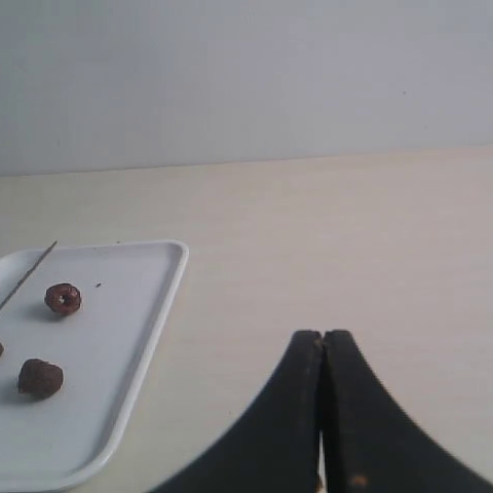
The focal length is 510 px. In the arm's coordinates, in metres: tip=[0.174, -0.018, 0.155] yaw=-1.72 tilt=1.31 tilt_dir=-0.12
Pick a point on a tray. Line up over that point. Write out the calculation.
Tray: pixel (149, 329)
Spot straight below the gripper: below the image
Gap right in the image ≈ -0.156 m
Gap up in the image ≈ 0.209 m
Image right, in the arm's axes = (cos(yaw), sin(yaw)) = (cos(-1.72), sin(-1.72)) = (-0.149, -0.989)
Image up, in the arm's axes = (-sin(yaw), cos(yaw)) = (0.989, -0.149)
Move = gap right × image right + gap up × image up = -0.156 × (-0.149, -0.989) + 0.209 × (0.989, -0.149) = (0.230, 0.123) m
Target = tip + move = (0.174, -0.018) + (0.230, 0.123) = (0.404, 0.105) m
Distance to move = √(0.230² + 0.123²) = 0.261 m
Lined up before moving (within 0.02 m)? 0.261 ≥ 0.02, so no
